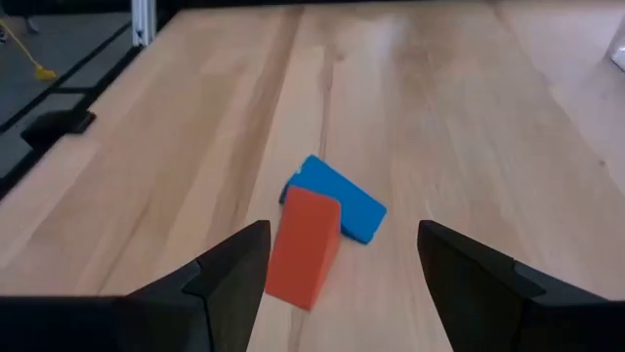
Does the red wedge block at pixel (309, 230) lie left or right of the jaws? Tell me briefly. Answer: Looks like left.
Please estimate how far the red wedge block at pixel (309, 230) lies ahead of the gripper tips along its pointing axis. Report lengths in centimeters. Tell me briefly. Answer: 4.4 cm along the approach axis.
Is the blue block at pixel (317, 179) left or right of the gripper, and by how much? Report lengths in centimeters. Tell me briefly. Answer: Best guess: 0.9 cm to the left.
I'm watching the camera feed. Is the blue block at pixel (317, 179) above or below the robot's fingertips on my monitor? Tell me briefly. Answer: The blue block at pixel (317, 179) appears above the robot's fingertips in the image.
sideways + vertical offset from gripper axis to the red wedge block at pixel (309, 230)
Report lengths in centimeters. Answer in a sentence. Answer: The gripper should go 1.3 cm to the left and 2.5 cm down.
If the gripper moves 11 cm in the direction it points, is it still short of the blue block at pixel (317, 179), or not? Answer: no
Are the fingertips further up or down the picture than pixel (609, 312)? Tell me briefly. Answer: The fingertips are further up in the picture.
